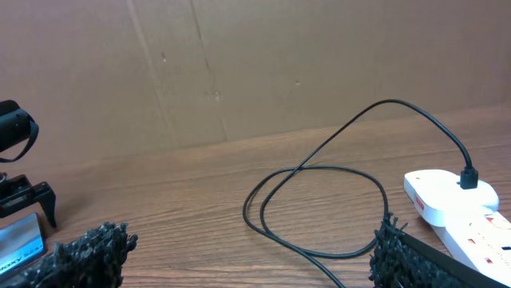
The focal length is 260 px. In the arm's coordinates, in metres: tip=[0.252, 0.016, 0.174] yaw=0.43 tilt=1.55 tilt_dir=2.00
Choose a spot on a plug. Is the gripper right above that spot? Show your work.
Plug: pixel (469, 178)
Spot straight below the gripper: below the image
Error right in the image: about 0.204 m
Error up in the image: about 0.154 m
Image right, in the arm's axes = (cos(yaw), sin(yaw)) = (cos(0.43), sin(0.43)) = (0.909, 0.417)
Image up, in the arm's axes = (-sin(yaw), cos(yaw)) = (-0.417, 0.909)
Move = error right * image right + error up * image up = 0.204 * (0.909, 0.417) + 0.154 * (-0.417, 0.909) = (0.121, 0.225) m
Goal = tip + move = (0.252, 0.016) + (0.121, 0.225) = (0.373, 0.241) m
Distance to move = sqrt(0.121^2 + 0.225^2) = 0.255 m
Lined up (within 0.02 m)? 0.255 >= 0.02, so no
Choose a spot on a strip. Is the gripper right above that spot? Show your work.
Strip: pixel (455, 210)
Spot straight below the gripper: below the image
Error right in the image: about 0.182 m
Error up in the image: about 0.139 m
Image right, in the arm's axes = (cos(yaw), sin(yaw)) = (cos(0.43), sin(0.43)) = (0.909, 0.417)
Image up, in the arm's axes = (-sin(yaw), cos(yaw)) = (-0.417, 0.909)
Move = error right * image right + error up * image up = 0.182 * (0.909, 0.417) + 0.139 * (-0.417, 0.909) = (0.107, 0.202) m
Goal = tip + move = (0.252, 0.016) + (0.107, 0.202) = (0.359, 0.218) m
Distance to move = sqrt(0.107^2 + 0.202^2) = 0.229 m
Lined up (within 0.02 m)? 0.229 >= 0.02, so no
